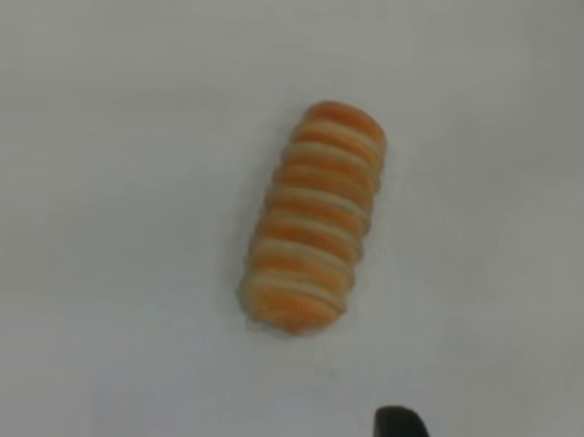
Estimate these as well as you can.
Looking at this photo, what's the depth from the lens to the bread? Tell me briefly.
Looks like 40.9 cm.

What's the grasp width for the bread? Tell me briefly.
Looks like 6.1 cm.

